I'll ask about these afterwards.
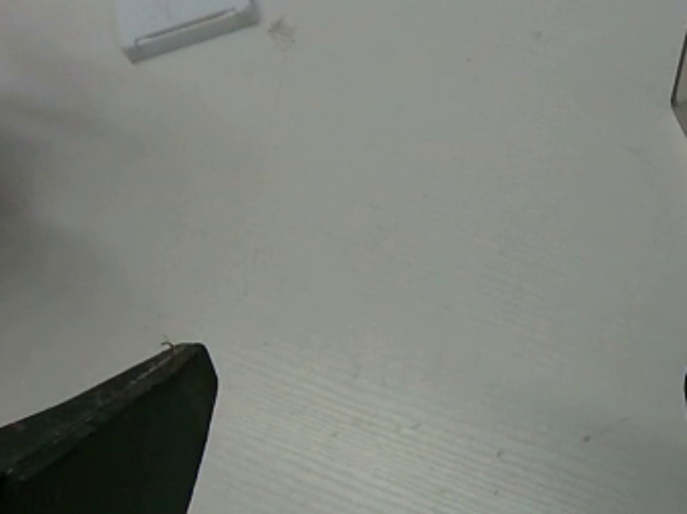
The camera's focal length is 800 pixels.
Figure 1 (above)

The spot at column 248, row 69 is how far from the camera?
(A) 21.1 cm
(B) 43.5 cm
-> (B)
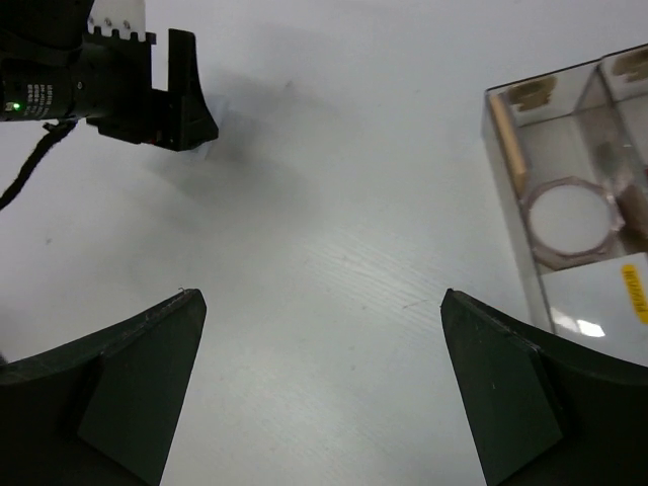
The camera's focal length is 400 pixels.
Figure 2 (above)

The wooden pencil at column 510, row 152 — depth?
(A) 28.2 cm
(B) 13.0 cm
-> (A)
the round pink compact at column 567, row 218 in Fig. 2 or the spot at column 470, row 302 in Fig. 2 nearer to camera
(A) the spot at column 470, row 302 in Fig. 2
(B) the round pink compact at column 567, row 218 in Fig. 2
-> (A)
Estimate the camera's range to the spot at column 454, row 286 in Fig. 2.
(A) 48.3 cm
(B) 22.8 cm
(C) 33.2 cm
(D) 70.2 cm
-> (C)
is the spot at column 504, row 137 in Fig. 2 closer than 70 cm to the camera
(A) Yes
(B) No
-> (A)
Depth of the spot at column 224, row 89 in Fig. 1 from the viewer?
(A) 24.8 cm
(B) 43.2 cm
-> (B)
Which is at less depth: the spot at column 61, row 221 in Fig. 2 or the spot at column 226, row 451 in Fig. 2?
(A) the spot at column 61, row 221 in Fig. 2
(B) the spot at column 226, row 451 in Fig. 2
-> (B)
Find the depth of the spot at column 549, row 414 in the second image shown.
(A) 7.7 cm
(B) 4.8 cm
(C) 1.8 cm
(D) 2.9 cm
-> (A)
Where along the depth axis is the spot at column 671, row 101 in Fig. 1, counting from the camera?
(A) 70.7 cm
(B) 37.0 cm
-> (B)
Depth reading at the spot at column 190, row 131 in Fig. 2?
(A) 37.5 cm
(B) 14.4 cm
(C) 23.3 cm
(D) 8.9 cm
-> (A)
